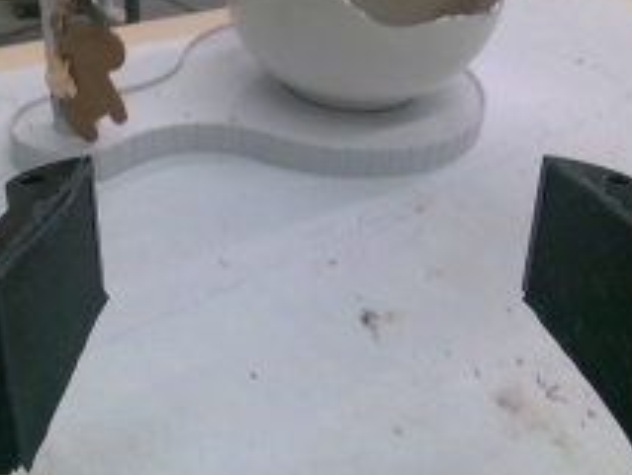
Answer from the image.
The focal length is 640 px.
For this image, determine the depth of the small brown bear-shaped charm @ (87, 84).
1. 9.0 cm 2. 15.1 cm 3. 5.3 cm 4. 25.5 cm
4.
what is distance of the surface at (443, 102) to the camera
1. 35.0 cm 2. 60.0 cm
1.
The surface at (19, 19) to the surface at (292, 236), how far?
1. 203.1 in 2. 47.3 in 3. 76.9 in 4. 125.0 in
3.
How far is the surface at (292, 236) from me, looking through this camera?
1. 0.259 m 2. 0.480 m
1.
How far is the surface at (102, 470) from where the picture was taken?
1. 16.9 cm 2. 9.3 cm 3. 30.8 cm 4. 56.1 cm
1.
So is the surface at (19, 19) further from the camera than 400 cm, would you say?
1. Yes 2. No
2.
